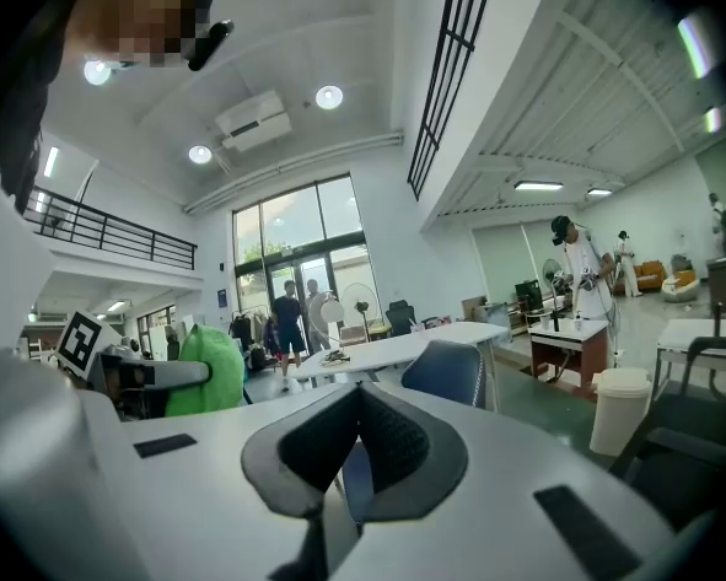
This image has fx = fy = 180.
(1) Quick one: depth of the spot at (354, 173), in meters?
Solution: 4.16 meters
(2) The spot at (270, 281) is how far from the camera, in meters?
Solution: 4.30 meters
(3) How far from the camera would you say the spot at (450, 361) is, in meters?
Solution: 0.58 meters
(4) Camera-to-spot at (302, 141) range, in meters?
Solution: 3.73 meters
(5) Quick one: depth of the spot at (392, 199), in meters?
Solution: 3.98 meters
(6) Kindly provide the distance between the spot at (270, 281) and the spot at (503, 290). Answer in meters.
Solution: 5.45 meters
